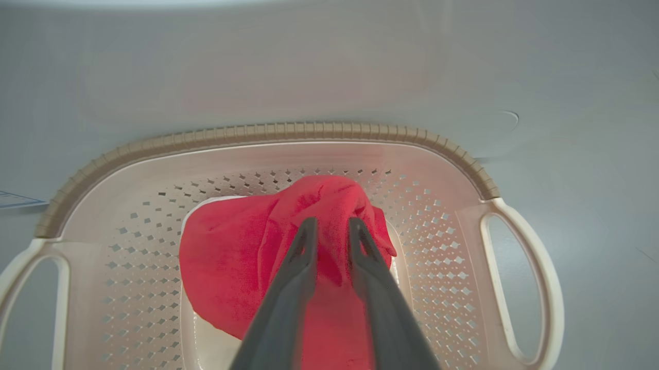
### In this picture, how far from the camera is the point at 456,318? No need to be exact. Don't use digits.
fifteen centimetres

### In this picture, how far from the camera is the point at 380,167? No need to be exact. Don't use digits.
eighteen centimetres

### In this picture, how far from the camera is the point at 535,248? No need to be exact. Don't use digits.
twelve centimetres

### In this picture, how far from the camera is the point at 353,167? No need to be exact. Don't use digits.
eighteen centimetres

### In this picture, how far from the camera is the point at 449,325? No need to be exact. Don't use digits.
sixteen centimetres

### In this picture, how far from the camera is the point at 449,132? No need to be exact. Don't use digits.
twenty-two centimetres

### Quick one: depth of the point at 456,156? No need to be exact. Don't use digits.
fifteen centimetres

